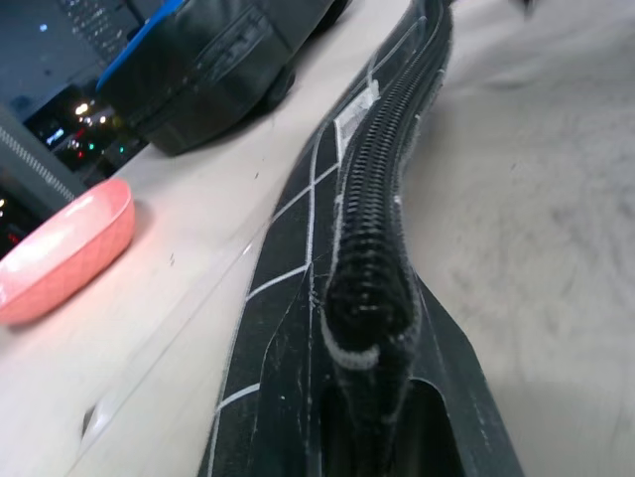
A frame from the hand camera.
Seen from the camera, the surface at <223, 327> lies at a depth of 18 cm.
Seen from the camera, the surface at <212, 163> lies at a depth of 37 cm.
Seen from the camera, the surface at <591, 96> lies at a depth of 16 cm.
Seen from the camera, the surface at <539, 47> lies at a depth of 21 cm.
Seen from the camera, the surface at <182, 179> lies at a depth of 39 cm.
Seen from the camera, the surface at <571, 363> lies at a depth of 9 cm.
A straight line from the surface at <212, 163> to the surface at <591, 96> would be 30 cm long.
